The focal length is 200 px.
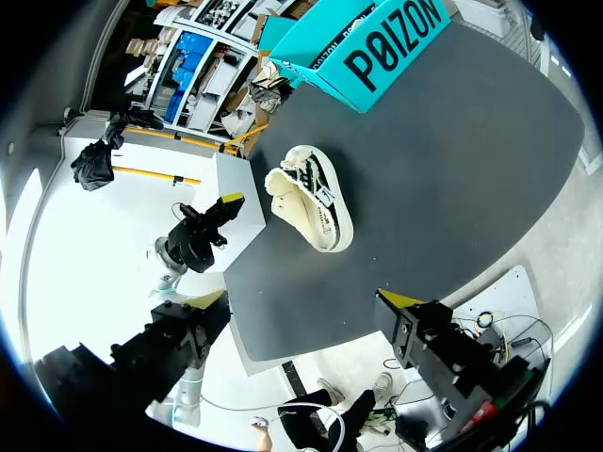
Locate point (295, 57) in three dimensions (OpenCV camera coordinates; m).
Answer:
(-0.022, -0.478, 0.419)

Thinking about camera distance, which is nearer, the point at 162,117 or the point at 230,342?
the point at 230,342

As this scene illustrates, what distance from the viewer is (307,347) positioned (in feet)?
1.371

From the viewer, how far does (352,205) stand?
371mm

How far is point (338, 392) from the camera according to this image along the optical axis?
1130 millimetres

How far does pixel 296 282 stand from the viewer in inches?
18.28

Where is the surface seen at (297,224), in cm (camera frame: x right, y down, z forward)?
(-1.2, 0.0, 38.5)

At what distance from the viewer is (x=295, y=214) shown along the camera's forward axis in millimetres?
389

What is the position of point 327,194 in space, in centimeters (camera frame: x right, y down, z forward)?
(4.5, -5.6, 36.2)

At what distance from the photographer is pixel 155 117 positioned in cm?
162.3

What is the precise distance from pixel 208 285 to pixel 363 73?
1688 mm

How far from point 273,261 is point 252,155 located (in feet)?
1.308

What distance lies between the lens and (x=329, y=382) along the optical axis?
1214mm

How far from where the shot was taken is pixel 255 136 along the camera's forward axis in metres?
2.146

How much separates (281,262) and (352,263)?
215 mm

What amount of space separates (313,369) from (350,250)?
5.020 ft

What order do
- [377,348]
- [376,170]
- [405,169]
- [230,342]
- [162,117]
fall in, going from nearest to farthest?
[405,169] < [376,170] < [377,348] < [230,342] < [162,117]

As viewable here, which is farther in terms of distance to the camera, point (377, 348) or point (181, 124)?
point (181, 124)

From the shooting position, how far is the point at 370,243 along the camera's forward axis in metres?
0.338

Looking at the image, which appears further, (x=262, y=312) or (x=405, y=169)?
(x=262, y=312)

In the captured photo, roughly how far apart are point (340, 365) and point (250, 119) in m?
2.850

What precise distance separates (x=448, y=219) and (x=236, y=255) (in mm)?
649

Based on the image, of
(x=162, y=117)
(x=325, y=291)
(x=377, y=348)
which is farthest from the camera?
(x=162, y=117)
